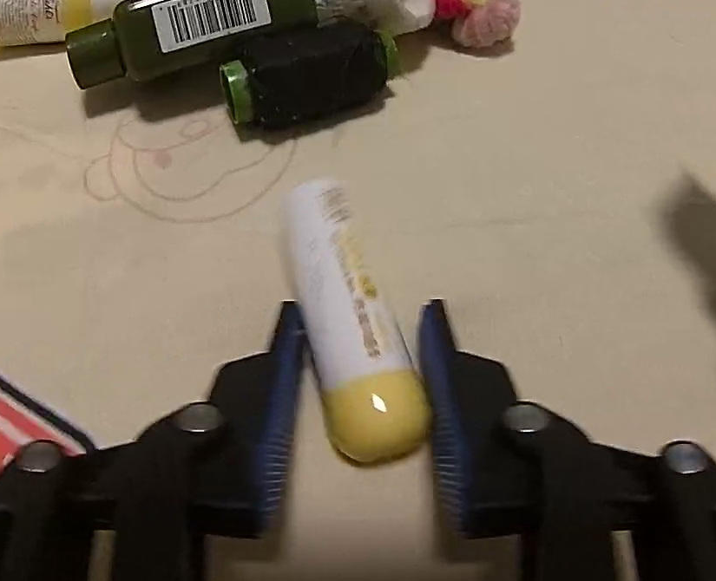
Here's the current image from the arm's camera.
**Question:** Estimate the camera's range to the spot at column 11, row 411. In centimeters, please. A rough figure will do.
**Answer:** 11cm

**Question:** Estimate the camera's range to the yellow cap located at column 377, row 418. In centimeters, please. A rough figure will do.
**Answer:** 10cm

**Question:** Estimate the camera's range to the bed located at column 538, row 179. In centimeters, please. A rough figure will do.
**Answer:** 15cm

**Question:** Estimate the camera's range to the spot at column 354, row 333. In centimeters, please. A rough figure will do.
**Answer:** 11cm

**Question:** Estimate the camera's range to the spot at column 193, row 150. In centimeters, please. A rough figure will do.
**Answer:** 15cm

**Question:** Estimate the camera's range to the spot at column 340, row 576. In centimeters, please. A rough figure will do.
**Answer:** 10cm

